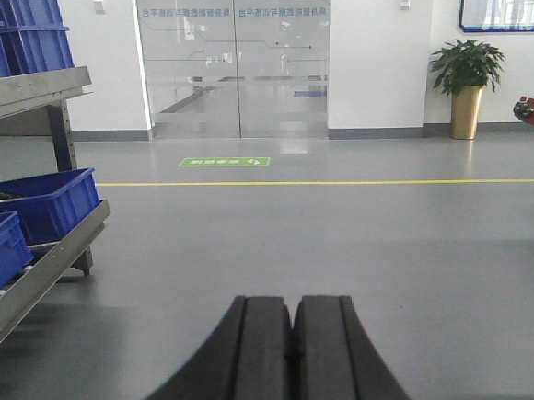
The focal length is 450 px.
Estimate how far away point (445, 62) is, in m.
4.274
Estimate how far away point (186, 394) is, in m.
0.086
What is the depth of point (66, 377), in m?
1.433
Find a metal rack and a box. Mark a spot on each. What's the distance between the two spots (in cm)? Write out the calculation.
Metal rack: pixel (33, 106), depth: about 143.7 cm
Box: pixel (15, 255), depth: about 133.4 cm
Difference across the image: about 45.4 cm
Depth difference = 143.7 - 133.4 = 10.3 cm
Total distance = sqrt(difference across the image^2 + depth difference^2) = sqrt(45.4^2 + 10.3^2) = 46.6 cm
